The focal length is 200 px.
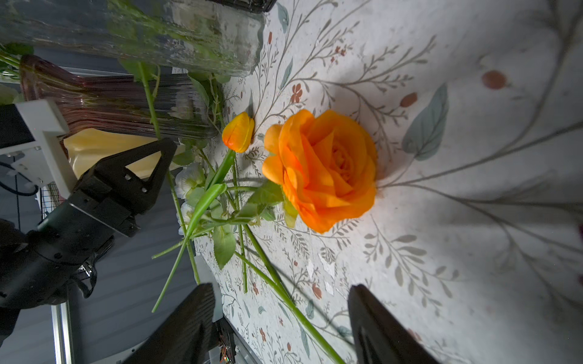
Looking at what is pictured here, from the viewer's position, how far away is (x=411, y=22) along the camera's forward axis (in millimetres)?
101

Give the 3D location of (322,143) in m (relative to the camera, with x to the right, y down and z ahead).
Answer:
(0.022, -0.018, 0.112)

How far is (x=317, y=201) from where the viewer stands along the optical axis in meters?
0.10

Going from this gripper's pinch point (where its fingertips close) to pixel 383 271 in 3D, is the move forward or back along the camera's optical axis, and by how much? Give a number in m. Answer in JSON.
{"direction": "forward", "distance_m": 0.034}

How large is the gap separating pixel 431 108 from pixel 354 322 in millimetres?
97

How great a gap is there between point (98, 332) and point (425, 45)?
3.171ft

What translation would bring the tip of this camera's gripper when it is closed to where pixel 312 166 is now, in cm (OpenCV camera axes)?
(1.5, -5.6, 1.1)

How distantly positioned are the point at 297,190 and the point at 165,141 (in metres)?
0.22

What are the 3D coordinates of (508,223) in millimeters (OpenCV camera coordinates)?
(90, 17, 81)

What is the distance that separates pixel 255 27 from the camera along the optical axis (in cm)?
20.6

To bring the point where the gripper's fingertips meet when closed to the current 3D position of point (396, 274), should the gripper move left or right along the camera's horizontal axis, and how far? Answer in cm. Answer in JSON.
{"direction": "right", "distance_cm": 6.7}

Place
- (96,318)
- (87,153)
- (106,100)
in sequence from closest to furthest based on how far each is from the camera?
(106,100), (87,153), (96,318)

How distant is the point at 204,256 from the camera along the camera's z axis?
2.059 feet

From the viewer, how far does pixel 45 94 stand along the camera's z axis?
23.2 cm

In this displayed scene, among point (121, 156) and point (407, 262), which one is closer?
point (407, 262)

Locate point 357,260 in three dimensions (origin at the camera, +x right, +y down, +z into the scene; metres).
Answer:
(0.053, 0.055, 0.145)

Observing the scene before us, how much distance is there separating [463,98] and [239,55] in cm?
19.9

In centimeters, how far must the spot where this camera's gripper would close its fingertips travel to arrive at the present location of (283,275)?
15.1

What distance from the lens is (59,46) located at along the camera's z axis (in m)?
0.16

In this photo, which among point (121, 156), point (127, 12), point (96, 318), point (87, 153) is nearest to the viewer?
point (127, 12)

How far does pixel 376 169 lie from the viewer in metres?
0.12

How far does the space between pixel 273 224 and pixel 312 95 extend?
140mm

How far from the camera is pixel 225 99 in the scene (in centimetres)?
32.3

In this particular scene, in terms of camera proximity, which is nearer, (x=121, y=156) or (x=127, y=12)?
(x=127, y=12)

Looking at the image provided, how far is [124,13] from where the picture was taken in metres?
0.16

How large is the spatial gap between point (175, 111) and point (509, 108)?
14.60 inches

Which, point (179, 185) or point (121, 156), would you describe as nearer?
point (121, 156)
